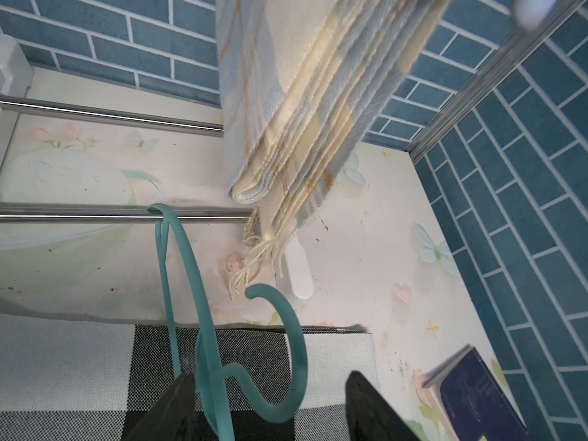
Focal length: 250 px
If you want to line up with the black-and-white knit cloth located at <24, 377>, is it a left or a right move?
left
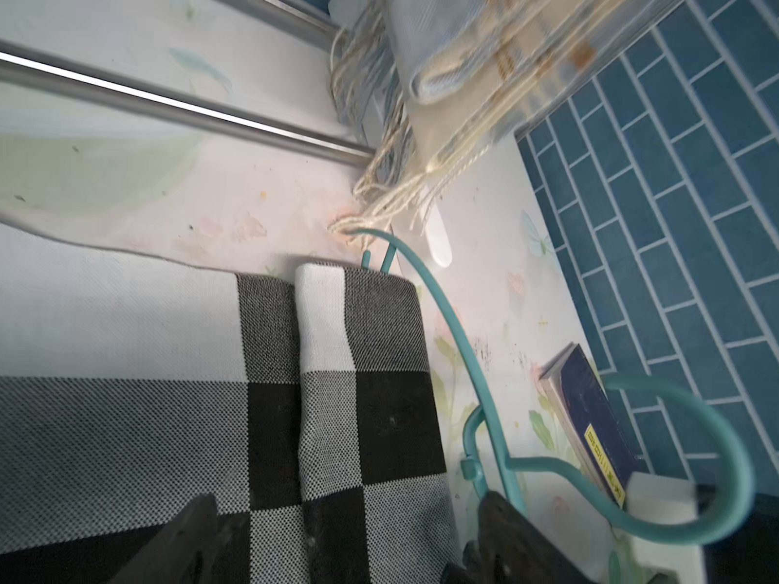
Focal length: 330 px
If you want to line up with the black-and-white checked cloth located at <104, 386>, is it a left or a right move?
left
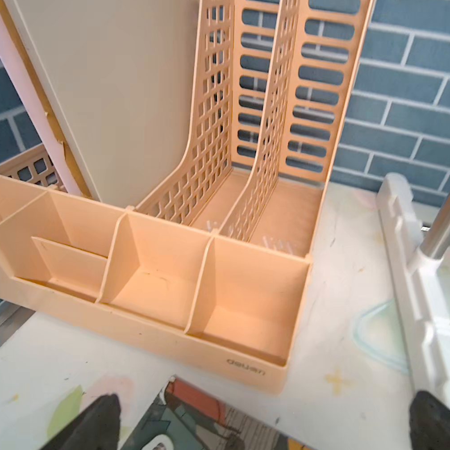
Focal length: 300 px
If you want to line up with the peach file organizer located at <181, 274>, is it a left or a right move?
left
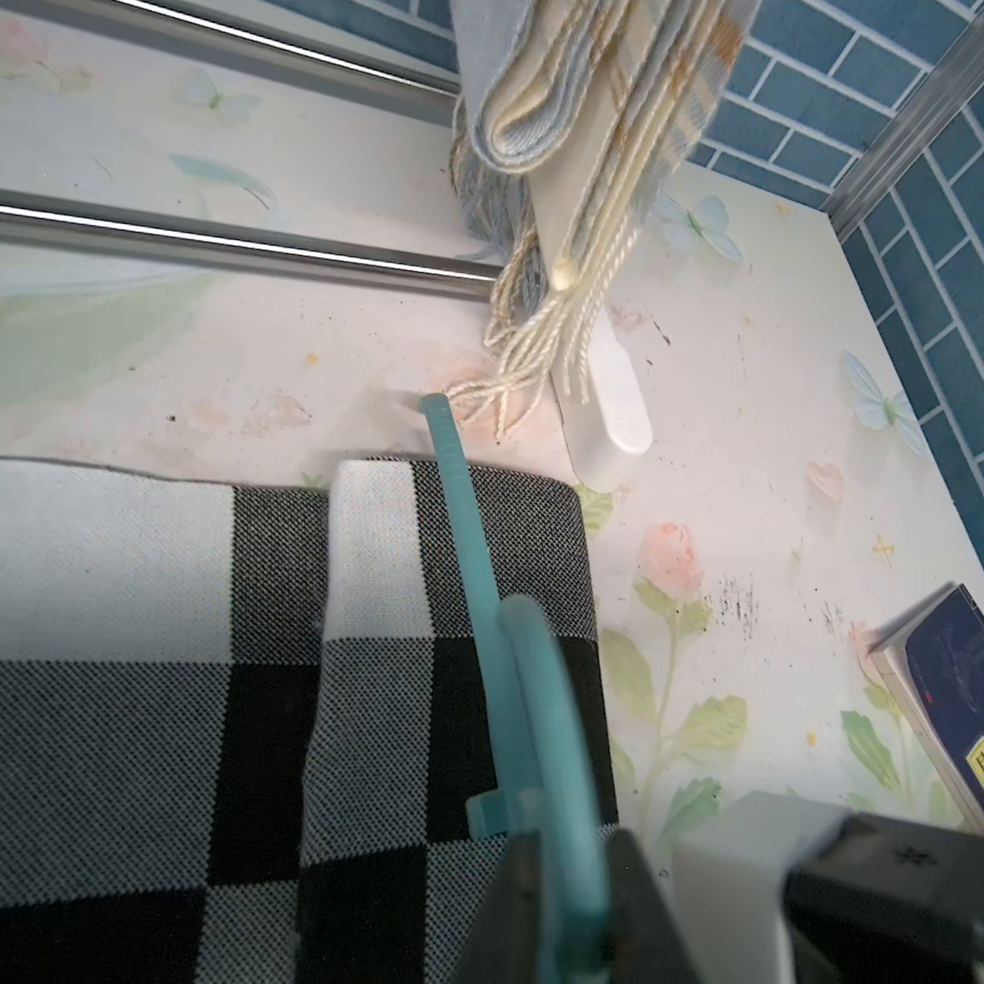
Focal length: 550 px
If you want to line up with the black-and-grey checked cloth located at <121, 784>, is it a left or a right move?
left
